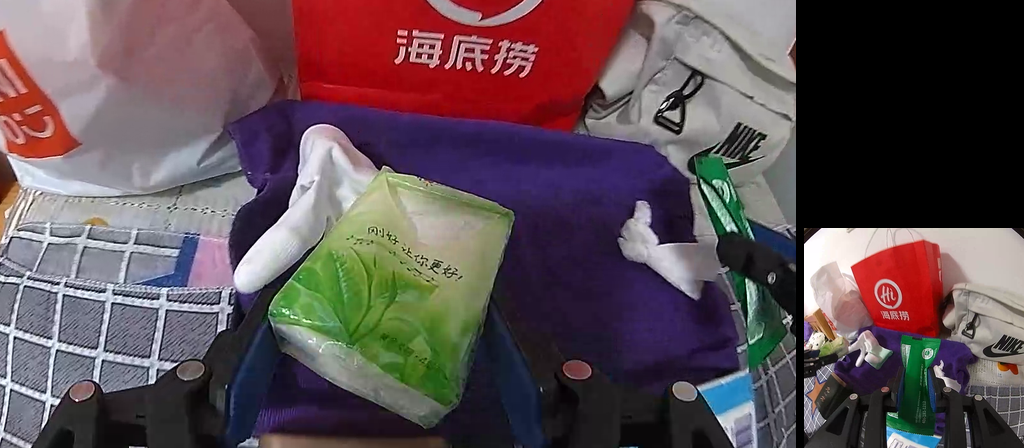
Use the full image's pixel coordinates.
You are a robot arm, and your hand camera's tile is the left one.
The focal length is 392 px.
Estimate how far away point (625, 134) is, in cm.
30.5
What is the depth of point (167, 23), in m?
0.169
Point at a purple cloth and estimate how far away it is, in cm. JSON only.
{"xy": [567, 261], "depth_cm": 25.6}
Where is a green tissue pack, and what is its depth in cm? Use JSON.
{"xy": [389, 299], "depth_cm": 9.8}
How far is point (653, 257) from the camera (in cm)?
24.4
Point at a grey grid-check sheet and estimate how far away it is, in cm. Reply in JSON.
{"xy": [72, 325], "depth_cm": 18.9}
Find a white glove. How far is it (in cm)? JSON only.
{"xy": [313, 198], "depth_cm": 20.7}
